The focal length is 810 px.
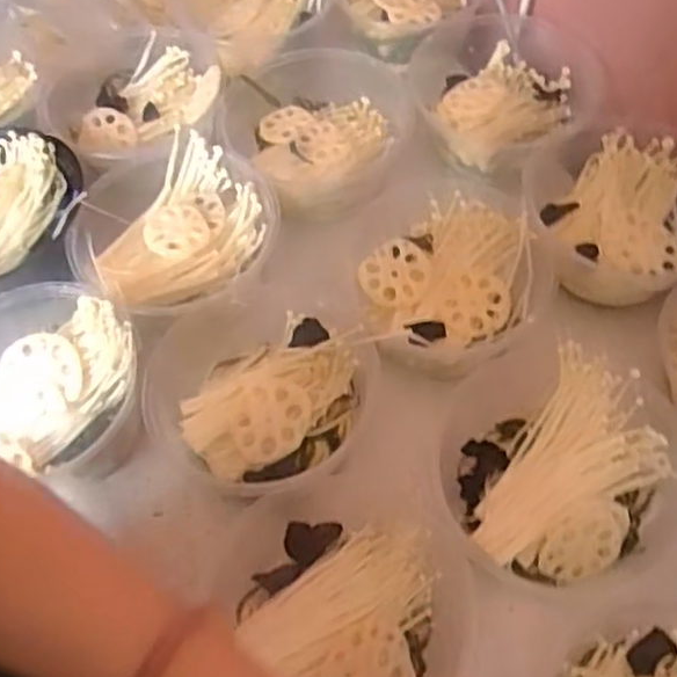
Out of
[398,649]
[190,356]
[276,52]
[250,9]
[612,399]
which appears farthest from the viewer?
[250,9]

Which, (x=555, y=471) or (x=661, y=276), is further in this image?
(x=661, y=276)

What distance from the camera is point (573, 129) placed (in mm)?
673

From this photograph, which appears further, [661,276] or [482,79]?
[482,79]

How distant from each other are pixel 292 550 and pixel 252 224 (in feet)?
0.883

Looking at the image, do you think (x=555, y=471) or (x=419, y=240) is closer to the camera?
(x=555, y=471)

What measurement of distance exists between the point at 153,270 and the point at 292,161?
16.3 centimetres

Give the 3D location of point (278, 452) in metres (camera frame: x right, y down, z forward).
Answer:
(-0.042, 0.080, 0.563)

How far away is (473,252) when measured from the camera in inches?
24.52

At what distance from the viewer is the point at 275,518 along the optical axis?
0.558m

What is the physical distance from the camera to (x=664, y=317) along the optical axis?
0.623 m

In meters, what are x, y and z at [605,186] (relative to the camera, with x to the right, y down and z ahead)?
(0.223, -0.127, 0.675)

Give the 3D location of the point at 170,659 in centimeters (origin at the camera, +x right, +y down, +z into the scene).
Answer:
(-7.0, 13.5, 33.8)

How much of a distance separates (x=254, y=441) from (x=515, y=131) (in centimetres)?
36.2

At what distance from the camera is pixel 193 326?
604 millimetres

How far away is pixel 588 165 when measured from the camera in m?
0.683

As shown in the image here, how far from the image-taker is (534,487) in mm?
537

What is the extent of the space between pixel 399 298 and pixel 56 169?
32.5cm

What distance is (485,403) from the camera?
1.929ft

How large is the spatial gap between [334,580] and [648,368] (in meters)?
0.291

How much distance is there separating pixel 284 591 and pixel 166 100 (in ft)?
1.589

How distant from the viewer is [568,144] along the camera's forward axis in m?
0.676

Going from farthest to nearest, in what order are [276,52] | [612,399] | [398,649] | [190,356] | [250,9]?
[250,9], [276,52], [190,356], [612,399], [398,649]
